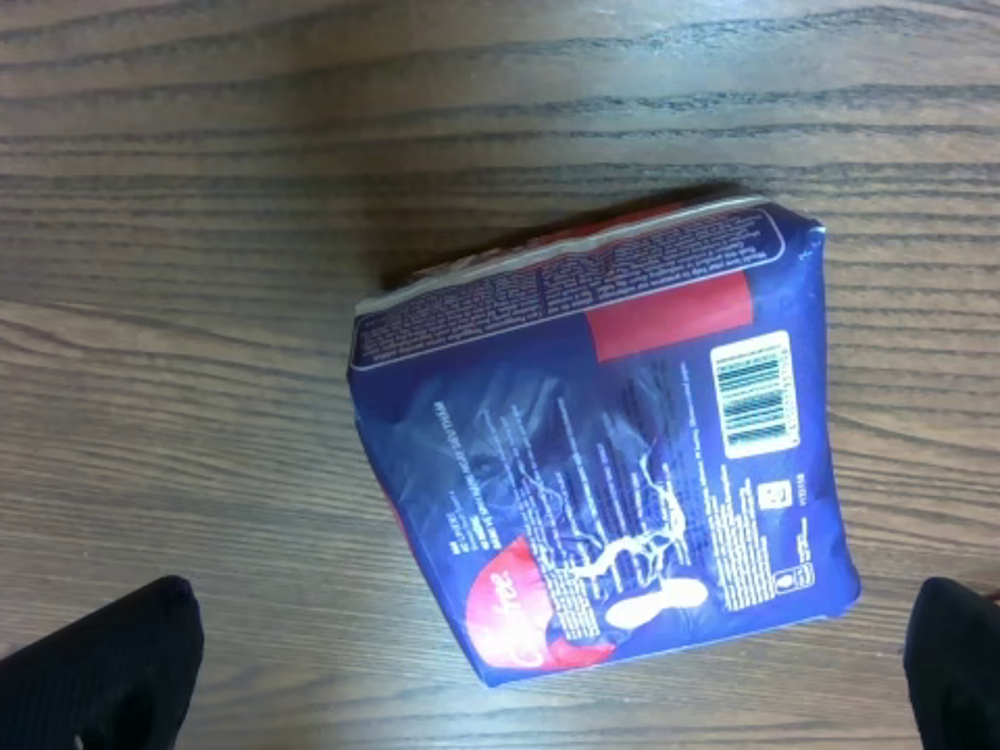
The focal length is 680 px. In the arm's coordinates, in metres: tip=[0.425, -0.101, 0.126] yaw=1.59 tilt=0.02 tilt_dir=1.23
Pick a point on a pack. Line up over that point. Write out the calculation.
Pack: at (586, 373)
Spot straight below the gripper: (529, 379)
Error right in the image: about 0.014 m
Error up in the image: about 0.002 m
Image right, in the arm's axes = (cos(yaw), sin(yaw)) = (cos(1.59), sin(1.59)) = (-0.019, 1.000)
Image up, in the arm's axes = (-sin(yaw), cos(yaw)) = (-1.000, -0.019)
Move = error right * image right + error up * image up = 0.014 * (-0.019, 1.000) + 0.002 * (-1.000, -0.019) = (-0.002, 0.014) m
Goal = tip + move = (0.425, -0.101) + (-0.002, 0.014) = (0.423, -0.087) m
Distance to move = sqrt((-0.002)^2 + 0.014^2) = 0.014 m
Lined up already (within 0.02 m)? 0.014 < 0.02, so yes
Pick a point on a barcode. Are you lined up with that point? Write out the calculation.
Barcode: at (753, 363)
Spot straight below the gripper: (529, 379)
Error right in the image: about 0.053 m
Error up in the image: about 0.004 m
Image right, in the arm's axes = (cos(yaw), sin(yaw)) = (cos(1.59), sin(1.59)) = (-0.019, 1.000)
Image up, in the arm's axes = (-sin(yaw), cos(yaw)) = (-1.000, -0.019)
Move = error right * image right + error up * image up = 0.053 * (-0.019, 1.000) + 0.004 * (-1.000, -0.019) = (-0.005, 0.053) m
Goal = tip + move = (0.425, -0.101) + (-0.005, 0.053) = (0.420, -0.048) m
Distance to move = sqrt((-0.005)^2 + 0.053^2) = 0.053 m
Lined up (within 0.02 m)? 0.053 >= 0.02, so no
